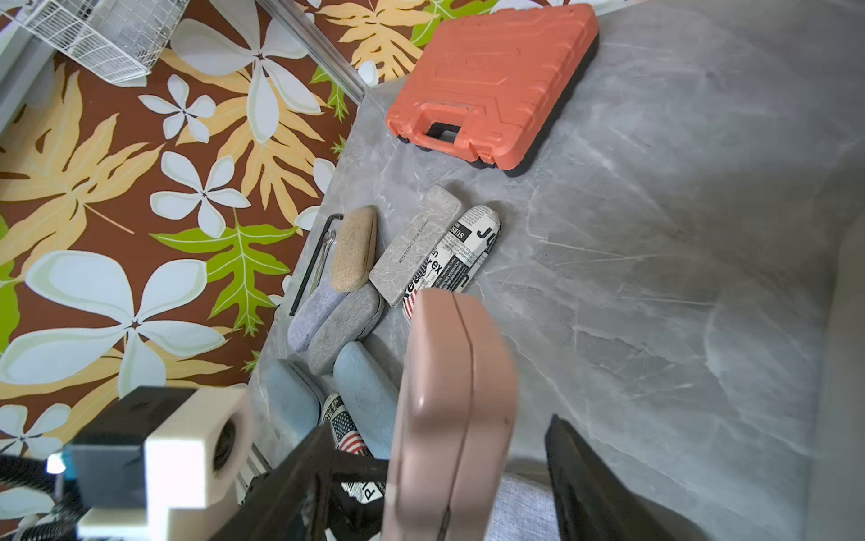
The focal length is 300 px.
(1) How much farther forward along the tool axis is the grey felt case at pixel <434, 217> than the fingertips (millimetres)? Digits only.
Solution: 326
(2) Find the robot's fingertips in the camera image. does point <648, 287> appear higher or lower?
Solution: Higher
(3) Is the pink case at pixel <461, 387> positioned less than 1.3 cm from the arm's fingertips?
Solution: No
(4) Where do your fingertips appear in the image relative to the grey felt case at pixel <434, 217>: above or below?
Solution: Below
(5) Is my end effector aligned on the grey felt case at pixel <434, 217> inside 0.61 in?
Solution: No
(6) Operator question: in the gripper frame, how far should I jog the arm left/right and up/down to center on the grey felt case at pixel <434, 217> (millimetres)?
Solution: 2 to the right; 33 down
